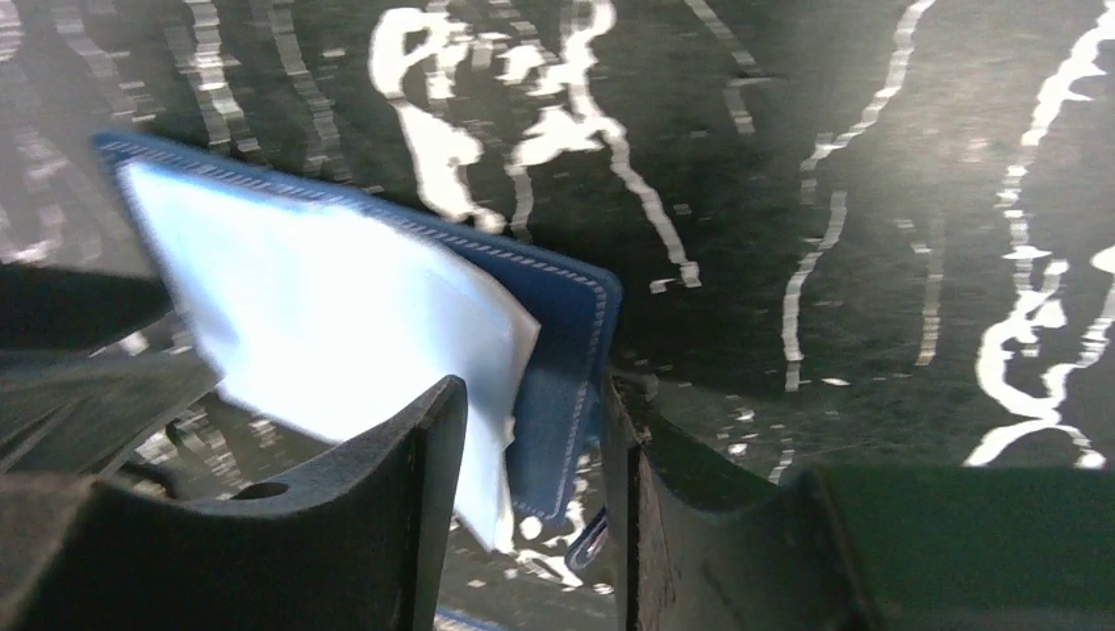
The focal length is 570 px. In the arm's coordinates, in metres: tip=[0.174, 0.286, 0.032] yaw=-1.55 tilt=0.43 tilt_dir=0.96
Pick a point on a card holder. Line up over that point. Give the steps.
Card holder: at (563, 289)
Where the gripper would land: (547, 356)
Gap right in the image ≈ 0.004 m
Gap up in the image ≈ 0.022 m
Image right, in the arm's axes = (cos(yaw), sin(yaw)) = (cos(-1.55), sin(-1.55)) = (0.021, -1.000)
Image up, in the arm's axes = (-sin(yaw), cos(yaw)) = (1.000, 0.021)
Move = gap right × image right + gap up × image up = 0.004 × (0.021, -1.000) + 0.022 × (1.000, 0.021) = (0.022, -0.004) m
New position = tip + move = (0.174, 0.286) + (0.022, -0.004) = (0.196, 0.282) m
Length of the move = √(0.022² + (-0.004)²) = 0.022 m
Lined up before the move (within 0.02 m)? 0.022 ≥ 0.02, so no
